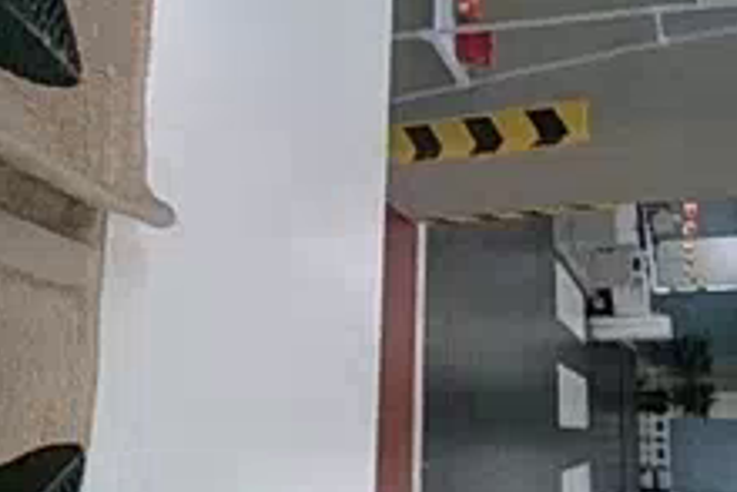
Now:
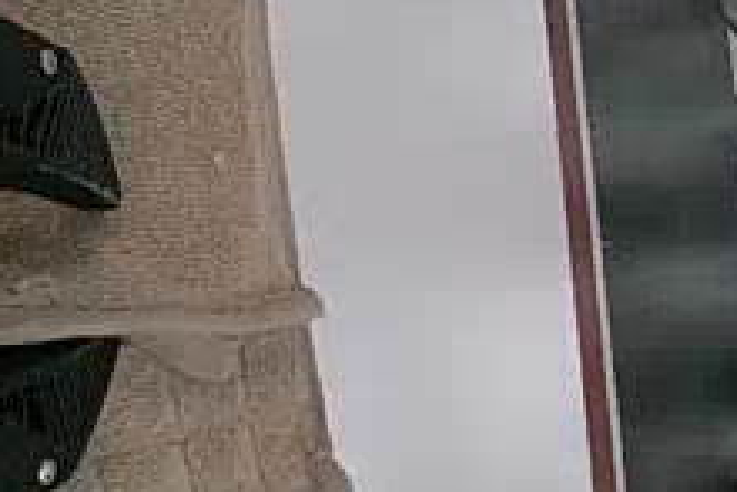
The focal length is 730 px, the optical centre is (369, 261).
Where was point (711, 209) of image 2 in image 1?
[527, 425]
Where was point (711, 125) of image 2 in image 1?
[533, 341]
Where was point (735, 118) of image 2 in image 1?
[555, 339]
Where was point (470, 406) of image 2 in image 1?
out of view
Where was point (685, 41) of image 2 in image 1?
[518, 268]
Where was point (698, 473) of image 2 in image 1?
out of view
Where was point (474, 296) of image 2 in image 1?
out of view
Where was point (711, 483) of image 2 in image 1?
out of view
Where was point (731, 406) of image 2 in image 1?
out of view
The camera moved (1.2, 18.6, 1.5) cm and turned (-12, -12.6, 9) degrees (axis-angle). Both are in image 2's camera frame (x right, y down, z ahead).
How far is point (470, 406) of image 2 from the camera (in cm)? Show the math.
In image 1: out of view, so can't triangulate
Estimated depth ~ 38.9 cm
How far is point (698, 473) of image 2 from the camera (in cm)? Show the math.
In image 1: out of view, so can't triangulate
Estimated depth ~ 397.4 cm
